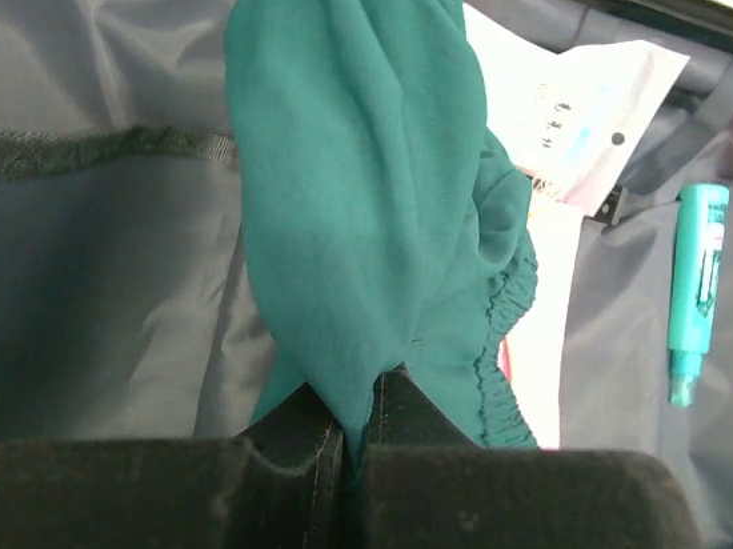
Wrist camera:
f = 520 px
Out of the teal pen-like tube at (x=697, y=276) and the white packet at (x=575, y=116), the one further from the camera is the teal pen-like tube.
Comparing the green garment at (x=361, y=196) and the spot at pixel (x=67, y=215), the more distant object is the spot at pixel (x=67, y=215).
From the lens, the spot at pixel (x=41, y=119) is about eighteen centimetres away.
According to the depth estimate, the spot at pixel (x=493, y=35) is twenty-nine centimetres from the camera.
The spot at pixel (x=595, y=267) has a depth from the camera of thirty-nine centimetres.
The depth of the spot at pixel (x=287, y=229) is nine centimetres.
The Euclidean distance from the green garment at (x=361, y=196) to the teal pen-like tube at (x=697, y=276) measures thirty-eight centimetres.
